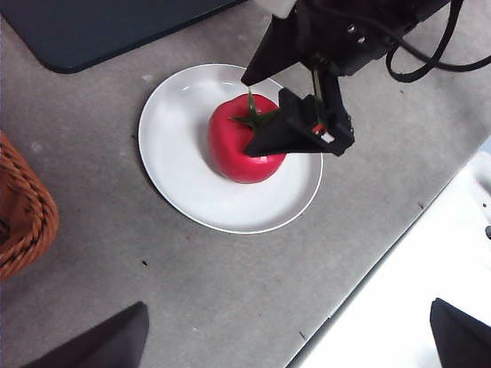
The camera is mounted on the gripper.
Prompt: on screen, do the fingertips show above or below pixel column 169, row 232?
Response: Below.

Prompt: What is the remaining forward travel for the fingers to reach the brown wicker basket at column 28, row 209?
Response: Roughly 158 mm.

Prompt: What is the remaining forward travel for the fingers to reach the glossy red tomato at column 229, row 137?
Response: Roughly 257 mm.

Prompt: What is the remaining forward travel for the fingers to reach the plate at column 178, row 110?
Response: Roughly 313 mm.

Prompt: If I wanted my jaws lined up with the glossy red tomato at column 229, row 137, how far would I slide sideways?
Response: Left 56 mm.

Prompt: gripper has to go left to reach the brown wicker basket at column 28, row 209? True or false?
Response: True.

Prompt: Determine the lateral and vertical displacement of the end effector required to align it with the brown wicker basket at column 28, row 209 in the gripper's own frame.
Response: Left 182 mm, down 24 mm.

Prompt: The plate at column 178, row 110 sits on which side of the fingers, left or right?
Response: Left.

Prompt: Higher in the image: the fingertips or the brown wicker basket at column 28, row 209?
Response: The brown wicker basket at column 28, row 209.

